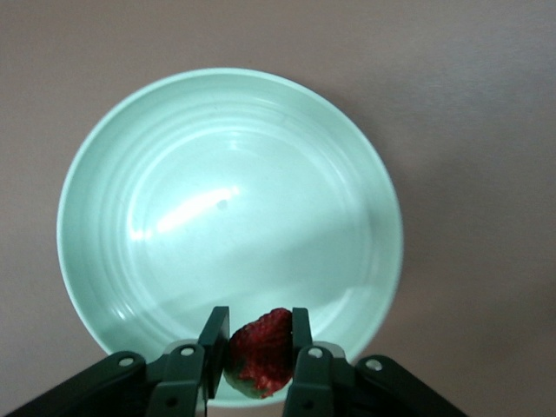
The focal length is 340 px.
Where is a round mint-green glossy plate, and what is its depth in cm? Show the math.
Pixel: (130, 173)
Edges: (57, 213), (400, 215)
Apparent size = √((400 − 57)² + (215 − 213)²) = 343 px
Physical size ≈ 19.5 cm
Distance = focal length × physical size ÷ apparent size = 340 × 19.5 ÷ 343 = 19.3 cm
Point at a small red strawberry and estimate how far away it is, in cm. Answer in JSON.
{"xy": [261, 353], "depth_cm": 13.2}
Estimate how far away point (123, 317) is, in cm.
21.3
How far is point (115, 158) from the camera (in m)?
0.20
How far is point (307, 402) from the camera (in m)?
0.09
